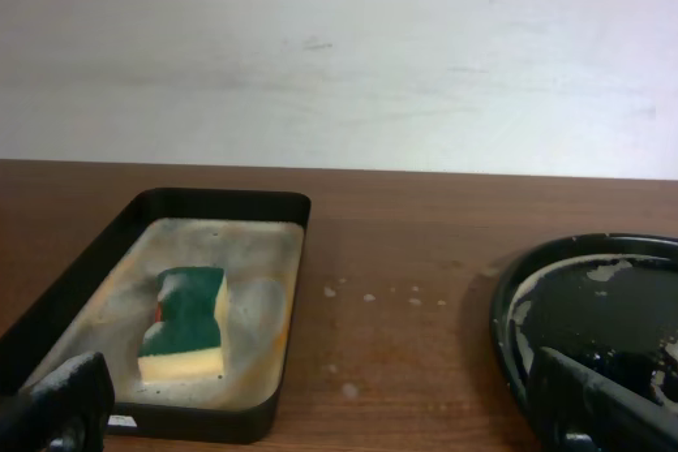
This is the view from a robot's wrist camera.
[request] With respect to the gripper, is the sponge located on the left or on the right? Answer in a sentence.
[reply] Measured against the claw, the sponge lies left.
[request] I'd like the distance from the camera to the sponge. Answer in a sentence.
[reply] By my estimate, the sponge is 10.9 inches from the camera.
